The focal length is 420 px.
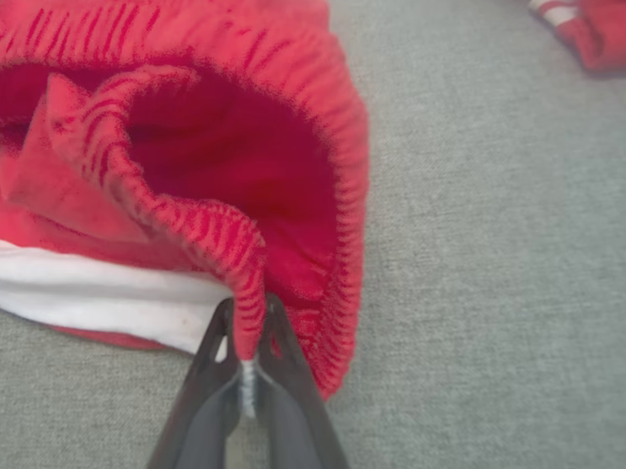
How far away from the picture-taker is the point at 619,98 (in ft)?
0.482

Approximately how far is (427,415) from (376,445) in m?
0.014

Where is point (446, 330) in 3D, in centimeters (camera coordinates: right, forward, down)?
(3.4, 11.2, 2.5)

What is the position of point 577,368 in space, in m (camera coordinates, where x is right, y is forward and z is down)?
(0.063, 0.107, 0.032)

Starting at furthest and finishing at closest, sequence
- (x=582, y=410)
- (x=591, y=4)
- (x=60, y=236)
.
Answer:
(x=591, y=4) → (x=60, y=236) → (x=582, y=410)

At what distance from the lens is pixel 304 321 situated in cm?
10.6

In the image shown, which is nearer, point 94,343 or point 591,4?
point 94,343

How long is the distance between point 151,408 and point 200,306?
0.103ft

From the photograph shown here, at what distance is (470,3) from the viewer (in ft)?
0.596

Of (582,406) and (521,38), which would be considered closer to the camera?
(582,406)

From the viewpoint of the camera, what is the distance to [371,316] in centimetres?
11.4

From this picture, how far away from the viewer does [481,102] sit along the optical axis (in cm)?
15.0

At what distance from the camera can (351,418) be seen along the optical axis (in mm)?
103

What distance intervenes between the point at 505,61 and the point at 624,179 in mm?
57

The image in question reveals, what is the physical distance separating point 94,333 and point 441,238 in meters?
0.105

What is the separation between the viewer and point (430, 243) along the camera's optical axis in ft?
0.405

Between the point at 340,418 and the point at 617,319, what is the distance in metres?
0.072

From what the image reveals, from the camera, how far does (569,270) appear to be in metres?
0.118

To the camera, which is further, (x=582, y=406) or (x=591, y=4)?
(x=591, y=4)

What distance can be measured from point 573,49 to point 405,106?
61mm

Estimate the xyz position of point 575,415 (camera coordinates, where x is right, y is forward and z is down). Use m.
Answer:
(0.060, 0.102, 0.042)

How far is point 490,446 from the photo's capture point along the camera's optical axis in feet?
0.327

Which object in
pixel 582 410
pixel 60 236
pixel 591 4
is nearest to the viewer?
pixel 582 410
